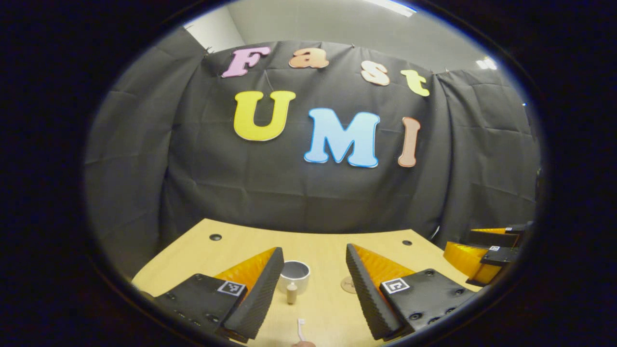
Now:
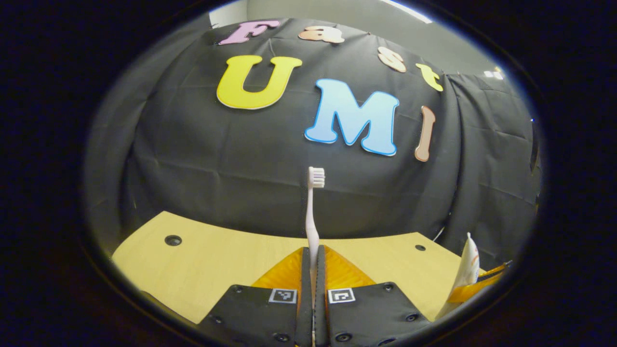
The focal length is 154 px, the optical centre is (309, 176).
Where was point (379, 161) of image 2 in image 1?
[364, 172]
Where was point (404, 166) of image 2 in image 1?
[389, 173]
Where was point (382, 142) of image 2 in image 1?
[364, 157]
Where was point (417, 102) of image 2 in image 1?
[399, 114]
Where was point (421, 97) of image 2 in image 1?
[403, 107]
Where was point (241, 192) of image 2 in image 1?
[262, 201]
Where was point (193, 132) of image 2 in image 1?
[221, 160]
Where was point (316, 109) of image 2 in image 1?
[311, 136]
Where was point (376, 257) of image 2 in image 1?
hidden
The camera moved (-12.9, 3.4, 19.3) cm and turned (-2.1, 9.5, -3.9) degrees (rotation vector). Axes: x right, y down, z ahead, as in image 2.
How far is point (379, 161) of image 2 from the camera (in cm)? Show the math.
Match in image 1: (364, 172)
Lens distortion: small
Corrected for the turn = (364, 172) rotated by (2.1, -9.5, 3.9) degrees = (337, 169)
Disparity in x = 337 - 379 = -42 px
Pixels from centre = 337 - 309 = 28 px
Depth = (focal length × move right - pixels from centre × move ahead) / disparity = (154 × (-12.9) - 28 × 19.3) / (-42) = (-1986.6 - 540.4) / (-42) = -2527 / (-42) = 60.2 cm
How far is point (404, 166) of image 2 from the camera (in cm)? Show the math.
Match in image 1: (389, 173)
Lens distortion: too large to triangulate
Estimated depth ≈ 61.8 cm
